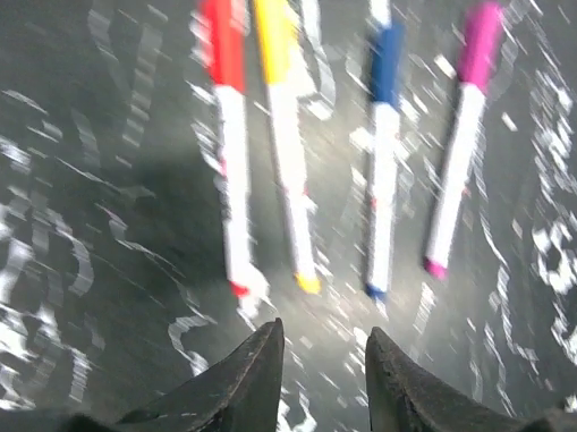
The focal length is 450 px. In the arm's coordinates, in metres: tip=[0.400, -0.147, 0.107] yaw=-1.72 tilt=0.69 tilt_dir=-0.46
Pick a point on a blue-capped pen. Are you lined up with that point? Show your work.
Blue-capped pen: at (384, 67)
Going straight down, the gripper lands at: (282, 273)
Error right in the image ~ 0.050 m
Error up in the image ~ 0.103 m
Image right, in the arm's axes = (cos(yaw), sin(yaw)) = (cos(-1.72), sin(-1.72)) = (-0.149, -0.989)
Image up, in the arm's axes = (-sin(yaw), cos(yaw)) = (0.989, -0.149)
Move = error right * image right + error up * image up = 0.050 * (-0.149, -0.989) + 0.103 * (0.989, -0.149) = (0.094, -0.065) m
New position = tip + move = (0.400, -0.147) + (0.094, -0.065) = (0.494, -0.212) m
Length of the move = sqrt(0.094**2 + (-0.065)**2) = 0.114 m
Lined up (within 0.02 m)? 0.114 >= 0.02, so no
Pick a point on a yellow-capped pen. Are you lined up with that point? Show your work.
Yellow-capped pen: at (276, 28)
Going straight down, the gripper lands at: (282, 273)
Error right in the image ~ -0.002 m
Error up in the image ~ 0.117 m
Image right, in the arm's axes = (cos(yaw), sin(yaw)) = (cos(-1.72), sin(-1.72)) = (-0.149, -0.989)
Image up, in the arm's axes = (-sin(yaw), cos(yaw)) = (0.989, -0.149)
Move = error right * image right + error up * image up = -0.002 * (-0.149, -0.989) + 0.117 * (0.989, -0.149) = (0.116, -0.015) m
New position = tip + move = (0.400, -0.147) + (0.116, -0.015) = (0.516, -0.162) m
Length of the move = sqrt(0.116**2 + (-0.015)**2) = 0.117 m
Lined up (within 0.02 m)? 0.117 >= 0.02, so no
